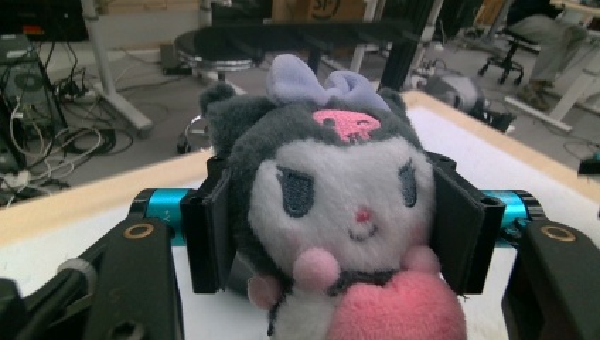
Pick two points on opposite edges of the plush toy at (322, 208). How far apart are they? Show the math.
Real span ≈ 5.8 cm
Edge pixels: (233, 231), (434, 181)
Apparent span = √((434 - 233)² + (231 - 181)²) = 207 px
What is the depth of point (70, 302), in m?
0.062
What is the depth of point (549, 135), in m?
2.145
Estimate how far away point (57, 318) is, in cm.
5.9
